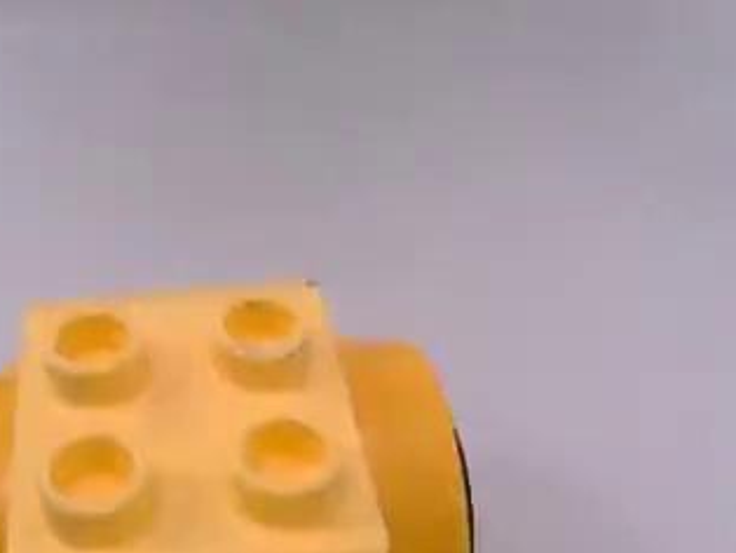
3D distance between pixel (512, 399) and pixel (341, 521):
7.2 centimetres.
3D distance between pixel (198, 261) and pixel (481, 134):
7.3 centimetres.
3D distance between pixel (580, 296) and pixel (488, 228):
2.3 centimetres.
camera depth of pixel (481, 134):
20.6 centimetres.
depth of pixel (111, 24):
24.0 centimetres.
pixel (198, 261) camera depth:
16.6 centimetres.
